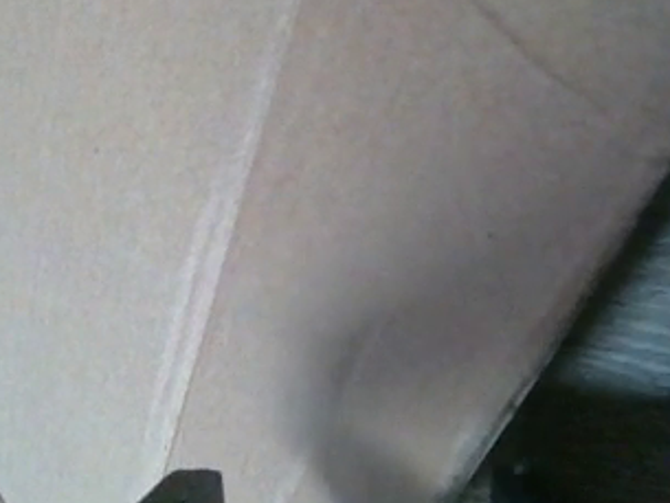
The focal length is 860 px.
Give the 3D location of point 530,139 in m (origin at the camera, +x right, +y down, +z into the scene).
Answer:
(0.019, -0.011, 0.081)

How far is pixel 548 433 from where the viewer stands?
9.2cm

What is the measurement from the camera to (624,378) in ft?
0.27

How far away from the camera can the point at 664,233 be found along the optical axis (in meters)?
0.08

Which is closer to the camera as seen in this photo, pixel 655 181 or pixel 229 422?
pixel 655 181

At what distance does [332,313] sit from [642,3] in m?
0.05

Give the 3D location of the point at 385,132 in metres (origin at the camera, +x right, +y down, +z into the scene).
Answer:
(0.005, -0.013, 0.092)

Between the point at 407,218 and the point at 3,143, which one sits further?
the point at 3,143

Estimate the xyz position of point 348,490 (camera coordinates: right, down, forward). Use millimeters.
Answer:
(2, 32, 117)

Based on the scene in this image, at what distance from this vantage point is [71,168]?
0.466 ft

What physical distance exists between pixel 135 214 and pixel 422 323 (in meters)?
0.06

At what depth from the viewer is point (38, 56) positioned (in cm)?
13.8

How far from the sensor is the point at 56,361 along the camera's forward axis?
16.9 cm

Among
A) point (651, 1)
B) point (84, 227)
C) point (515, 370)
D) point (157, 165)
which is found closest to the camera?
point (651, 1)

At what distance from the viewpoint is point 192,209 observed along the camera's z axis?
4.78 inches

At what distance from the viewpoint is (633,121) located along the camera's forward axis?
74 millimetres

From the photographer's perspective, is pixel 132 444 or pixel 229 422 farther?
pixel 132 444

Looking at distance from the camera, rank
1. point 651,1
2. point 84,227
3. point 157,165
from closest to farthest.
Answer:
point 651,1 < point 157,165 < point 84,227

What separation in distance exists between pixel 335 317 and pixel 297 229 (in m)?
0.01

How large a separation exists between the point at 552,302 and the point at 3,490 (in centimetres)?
17.0

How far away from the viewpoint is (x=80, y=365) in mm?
162

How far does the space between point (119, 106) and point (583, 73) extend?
0.07m

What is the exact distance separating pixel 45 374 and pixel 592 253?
0.418 feet
